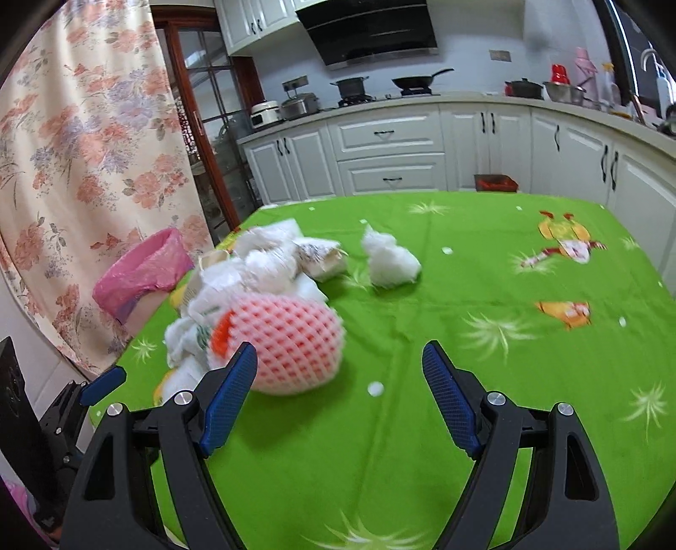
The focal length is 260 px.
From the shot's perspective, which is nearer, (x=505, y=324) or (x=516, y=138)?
(x=505, y=324)

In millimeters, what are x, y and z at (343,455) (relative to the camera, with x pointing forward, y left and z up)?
(155, -3, -125)

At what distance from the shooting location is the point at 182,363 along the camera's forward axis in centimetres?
22.5

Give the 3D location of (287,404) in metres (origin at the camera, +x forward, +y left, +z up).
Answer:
(0.199, 0.044, -0.105)

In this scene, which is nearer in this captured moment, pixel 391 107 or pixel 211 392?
pixel 211 392

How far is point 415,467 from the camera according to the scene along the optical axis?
135mm

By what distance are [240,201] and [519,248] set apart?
7.471ft

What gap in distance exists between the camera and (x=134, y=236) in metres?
0.527

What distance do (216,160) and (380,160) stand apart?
135.0 cm

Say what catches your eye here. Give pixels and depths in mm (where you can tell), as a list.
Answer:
- floral curtain [85,169]
- loose tissue wad [390,260]: 256 mm

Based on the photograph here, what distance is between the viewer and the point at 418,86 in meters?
1.341

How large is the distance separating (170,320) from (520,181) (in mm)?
1840

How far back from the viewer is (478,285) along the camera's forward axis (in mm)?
248

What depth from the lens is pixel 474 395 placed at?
7.5 centimetres

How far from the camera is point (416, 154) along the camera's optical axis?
146.6 centimetres

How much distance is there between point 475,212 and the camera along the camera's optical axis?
0.365 meters

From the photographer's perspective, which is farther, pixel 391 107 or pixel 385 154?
pixel 385 154

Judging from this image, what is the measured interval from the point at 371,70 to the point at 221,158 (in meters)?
1.445
